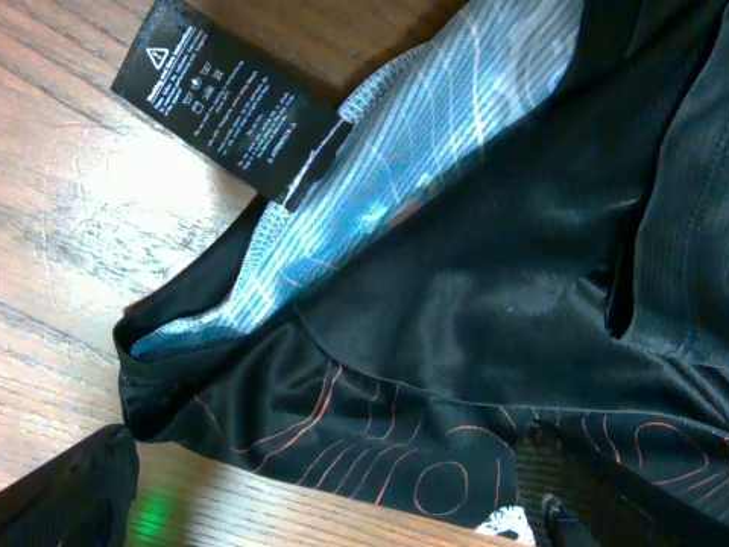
In this picture, how far from the camera is the jersey at 491,335? Tell me briefly.
I'd estimate 177 mm.
Say how far the jersey at 491,335 is from the black care label at 225,107. Tell me briefly.
I'd say 115 mm.
Along the viewing direction, how far away is the black care label at 225,107? Tell me briefly.
The black care label at 225,107 sits about 130 mm away.
